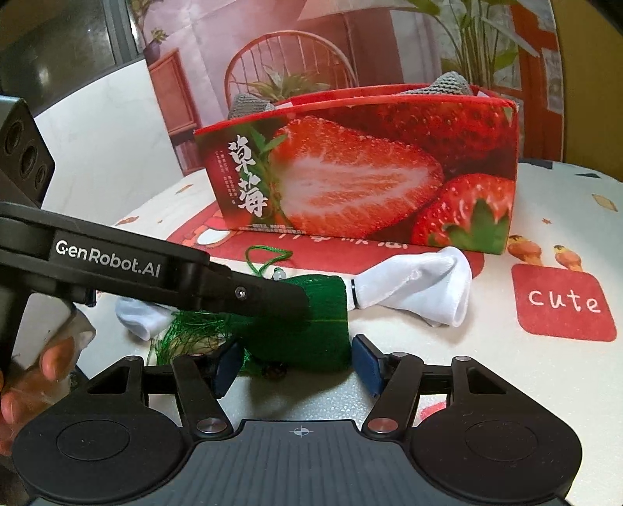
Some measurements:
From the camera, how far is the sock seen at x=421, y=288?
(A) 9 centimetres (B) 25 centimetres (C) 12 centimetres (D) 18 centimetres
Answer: D
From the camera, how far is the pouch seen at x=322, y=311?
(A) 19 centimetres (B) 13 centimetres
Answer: B
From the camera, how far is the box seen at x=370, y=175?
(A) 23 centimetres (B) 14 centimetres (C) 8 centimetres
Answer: A
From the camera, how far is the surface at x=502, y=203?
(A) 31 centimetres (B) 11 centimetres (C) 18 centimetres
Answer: C
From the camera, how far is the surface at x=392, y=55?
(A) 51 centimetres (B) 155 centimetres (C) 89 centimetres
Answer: A
